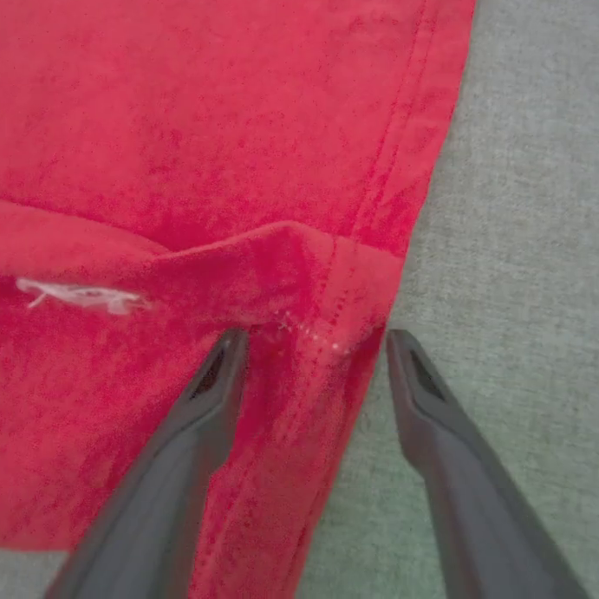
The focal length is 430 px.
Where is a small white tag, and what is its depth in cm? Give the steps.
Position in the image: (82, 296)
Endpoints: (26, 292), (133, 305)
Size in pixels = √((133 − 26)² + (305 − 292)²) = 108 px
Real size ≈ 2.8 cm
Distance from the camera = focal length × real size / size in pixels = 430 × 2.8 / 108 = 11.1 cm
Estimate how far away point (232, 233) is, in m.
0.120
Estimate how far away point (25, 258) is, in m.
0.110
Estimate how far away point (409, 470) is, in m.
0.105
